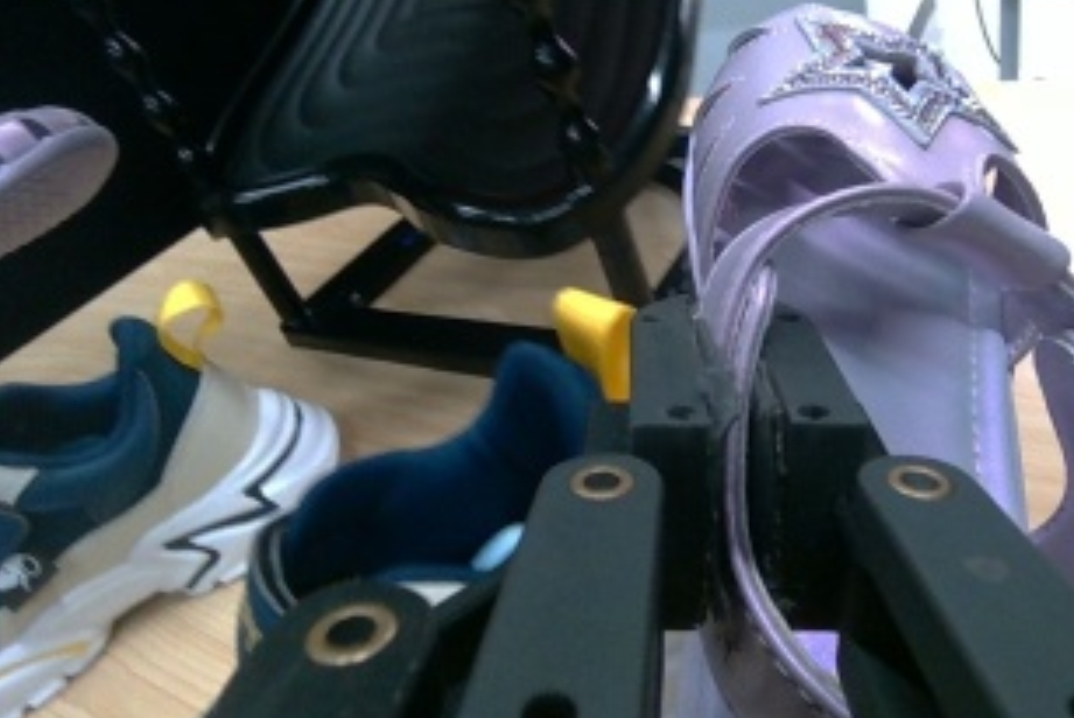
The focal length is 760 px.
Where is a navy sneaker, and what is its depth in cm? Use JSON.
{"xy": [411, 516], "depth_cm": 21.7}
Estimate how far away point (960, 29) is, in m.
2.057
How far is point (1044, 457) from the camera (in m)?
0.258
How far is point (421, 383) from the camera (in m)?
0.388
